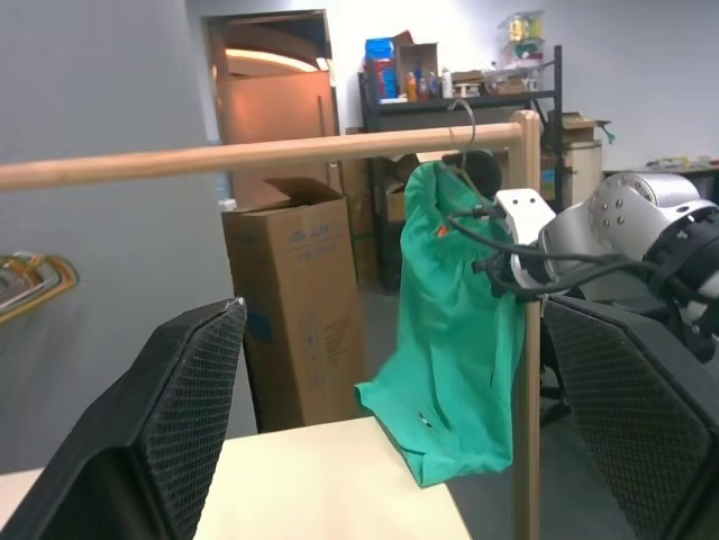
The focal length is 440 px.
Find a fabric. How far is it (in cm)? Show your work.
Pixel: (440, 396)
Edge pixels: (428, 485), (457, 177)
Apparent span = √((457 - 428)² + (485 - 177)²) = 309 px
Actual span ≈ 29.3 cm
Distance from the camera = focal length × actual span / apparent span = 440 × 29.3 / 309 = 41.7 cm
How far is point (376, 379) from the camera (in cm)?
51.2
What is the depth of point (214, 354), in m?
0.083
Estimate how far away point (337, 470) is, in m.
0.417
